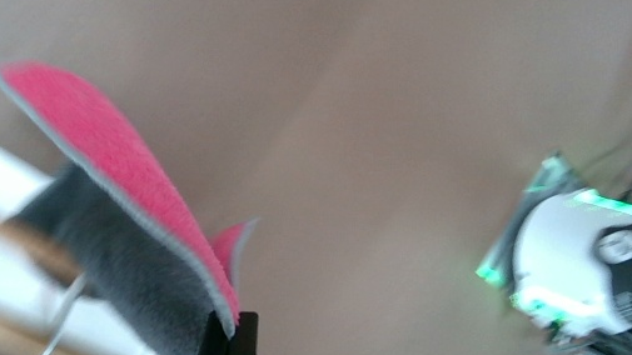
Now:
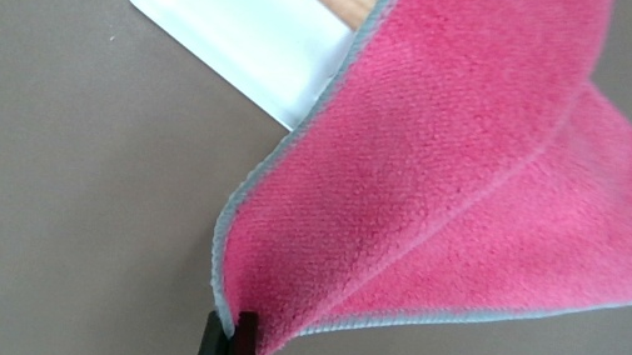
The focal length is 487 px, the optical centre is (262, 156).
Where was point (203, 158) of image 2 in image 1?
out of view
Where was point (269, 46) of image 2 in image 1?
out of view
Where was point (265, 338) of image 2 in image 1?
moved
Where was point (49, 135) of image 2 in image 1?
out of view
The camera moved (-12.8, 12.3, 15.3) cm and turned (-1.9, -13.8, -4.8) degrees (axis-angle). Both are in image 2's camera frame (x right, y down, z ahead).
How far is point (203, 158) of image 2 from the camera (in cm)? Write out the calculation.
Match in image 1: out of view, so can't triangulate
Estimated depth ~ 27.4 cm
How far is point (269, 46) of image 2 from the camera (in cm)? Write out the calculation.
Match in image 1: out of view, so can't triangulate
Estimated depth ~ 26.8 cm
